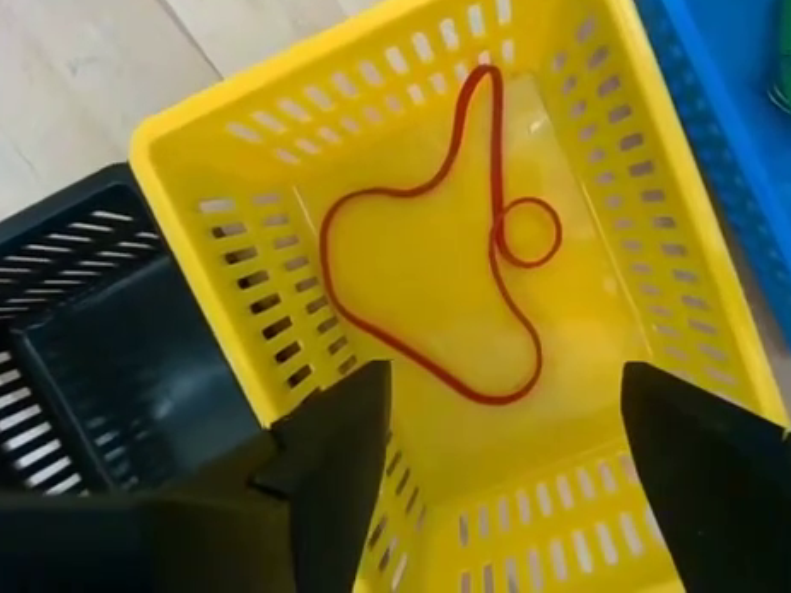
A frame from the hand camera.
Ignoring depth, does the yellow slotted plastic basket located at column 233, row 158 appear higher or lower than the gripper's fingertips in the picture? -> Higher
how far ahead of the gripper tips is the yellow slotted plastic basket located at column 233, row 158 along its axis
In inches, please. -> Approx. 2 in
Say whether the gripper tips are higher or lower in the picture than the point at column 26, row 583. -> Higher
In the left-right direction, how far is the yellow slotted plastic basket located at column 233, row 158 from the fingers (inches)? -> Left 3 in
